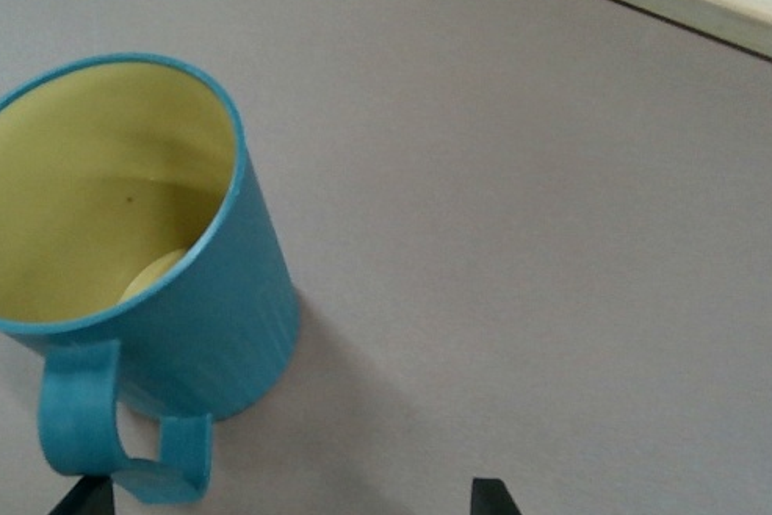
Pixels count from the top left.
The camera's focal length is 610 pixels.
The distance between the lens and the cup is 19.8 centimeters.
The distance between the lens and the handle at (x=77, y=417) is 12.8 centimeters.
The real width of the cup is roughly 6.5 centimeters.
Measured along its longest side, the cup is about 11.5 centimeters.
